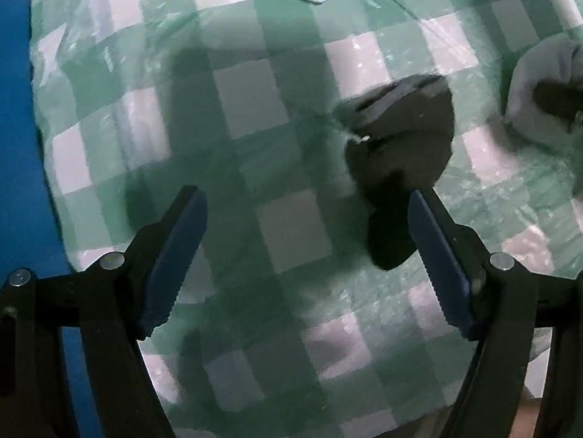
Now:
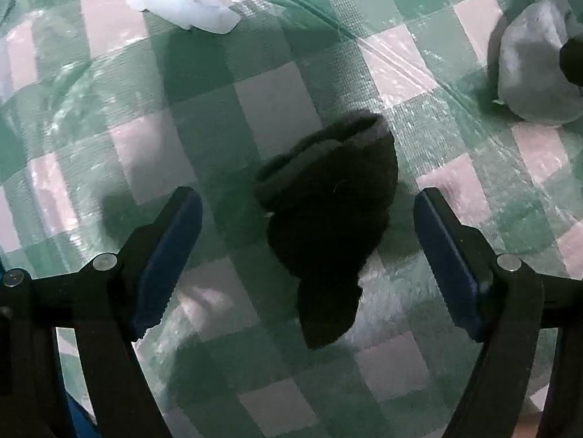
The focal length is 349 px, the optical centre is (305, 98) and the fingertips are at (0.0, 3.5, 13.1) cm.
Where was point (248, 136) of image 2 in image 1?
[333, 87]
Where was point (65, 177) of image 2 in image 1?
[161, 110]
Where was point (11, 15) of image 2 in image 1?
out of view
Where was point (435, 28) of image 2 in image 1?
[477, 19]
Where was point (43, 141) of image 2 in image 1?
[143, 76]
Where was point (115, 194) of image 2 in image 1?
[211, 128]
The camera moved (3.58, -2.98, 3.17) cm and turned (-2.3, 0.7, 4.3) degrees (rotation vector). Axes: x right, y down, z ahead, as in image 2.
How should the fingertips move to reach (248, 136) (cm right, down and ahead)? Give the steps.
Match in image 1: (333, 87)
Lens distortion: small
With the camera's turn undone = (333, 87) rotated by (2.3, -0.7, -4.3) degrees = (327, 71)
Shift in x = 327 − 248 = 79 px
Pixels from centre = 327 − 305 = 22 px
Depth = (focal length × move right − pixels from centre × move ahead) ÷ shift = (349 × 3.58 − 22 × 3.17) ÷ 79 = (1249.42 − 69.74) ÷ 79 = 1179.68 ÷ 79 = 14.9 cm
Right of the camera = (x − centre x) × depth ÷ focal length = (248 − 305) × 14.9 ÷ 349 = -2.4 cm
Down from the camera = (y − centre y) × depth ÷ focal length = (136 − 98) × 14.9 ÷ 349 = 1.6 cm
Offset = (right, down, depth) − fingertips = (-2.4, 1.6, 14.9) − (0.0, 3.5, 13.1) = (-2.4, -1.9, 1.8) cm
Would the fingertips close on that exact spot? no
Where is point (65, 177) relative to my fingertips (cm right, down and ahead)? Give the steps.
Match in image 1: (161, 110)
Lens distortion: too large to triangulate
Depth by eye ≈ 12.3 cm
Right of the camera ≈ -10.5 cm
Down from the camera ≈ 3.5 cm
Offset = (right, down, depth) − fingertips = (-10.5, 3.5, 12.3) − (0.0, 3.5, 13.1) = (-10.5, 0.0, -0.8) cm
Would the fingertips close on that exact spot? no
